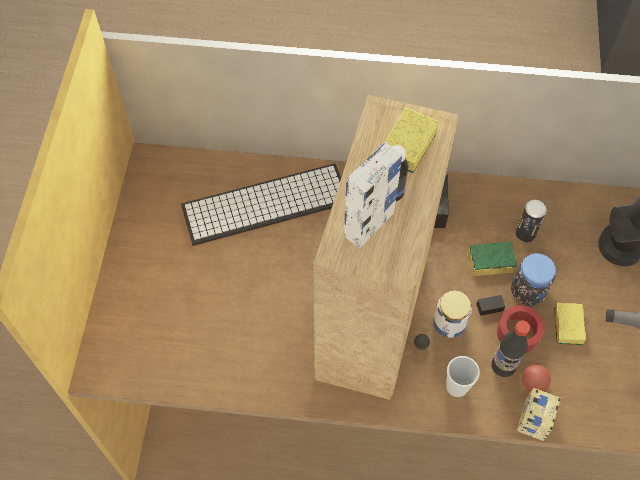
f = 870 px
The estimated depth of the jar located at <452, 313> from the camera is 206 cm.
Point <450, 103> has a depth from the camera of 218 cm.
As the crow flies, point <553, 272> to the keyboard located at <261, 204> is 77 cm.
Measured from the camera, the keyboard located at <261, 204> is 232 cm away.
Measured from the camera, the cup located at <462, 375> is 208 cm away.
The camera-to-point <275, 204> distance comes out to 232 cm.
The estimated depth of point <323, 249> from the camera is 160 cm.
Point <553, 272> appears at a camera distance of 210 cm.
